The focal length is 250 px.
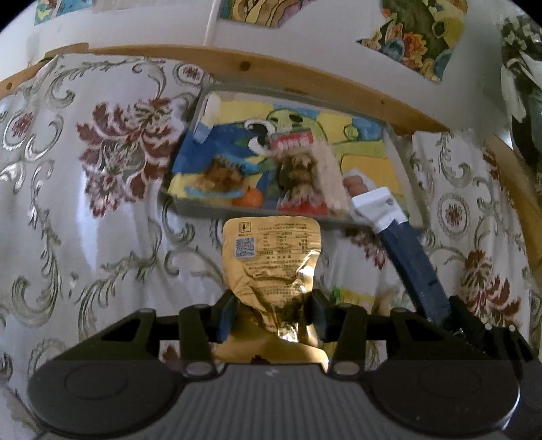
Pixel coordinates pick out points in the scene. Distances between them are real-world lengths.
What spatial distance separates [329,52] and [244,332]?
518 mm

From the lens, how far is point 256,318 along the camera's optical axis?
0.428 feet

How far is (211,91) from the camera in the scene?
357 millimetres

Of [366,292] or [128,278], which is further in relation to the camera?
[366,292]

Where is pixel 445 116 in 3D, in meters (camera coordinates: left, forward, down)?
(-0.438, 0.472, -0.302)

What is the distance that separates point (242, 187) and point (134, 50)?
36.8 cm

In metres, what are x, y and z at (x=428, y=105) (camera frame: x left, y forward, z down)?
(-0.373, 0.460, -0.313)

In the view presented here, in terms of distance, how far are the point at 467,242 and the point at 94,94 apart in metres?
0.573

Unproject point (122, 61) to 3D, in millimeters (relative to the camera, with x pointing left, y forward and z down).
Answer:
(226, 256, -260)

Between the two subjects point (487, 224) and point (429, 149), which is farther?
point (429, 149)

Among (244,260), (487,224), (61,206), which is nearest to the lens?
(244,260)

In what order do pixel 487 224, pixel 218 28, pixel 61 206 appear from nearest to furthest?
pixel 61 206, pixel 487 224, pixel 218 28

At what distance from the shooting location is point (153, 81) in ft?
0.917

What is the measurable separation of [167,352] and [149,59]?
1.343 feet

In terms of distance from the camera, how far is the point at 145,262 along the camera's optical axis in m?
0.234

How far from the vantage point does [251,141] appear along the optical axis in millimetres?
346

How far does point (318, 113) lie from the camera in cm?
40.4

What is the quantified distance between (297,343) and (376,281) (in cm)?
20.9

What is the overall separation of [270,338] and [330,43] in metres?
0.524

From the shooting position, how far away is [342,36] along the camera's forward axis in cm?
37.1

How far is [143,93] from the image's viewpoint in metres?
0.274

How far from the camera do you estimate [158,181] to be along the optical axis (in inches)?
10.00
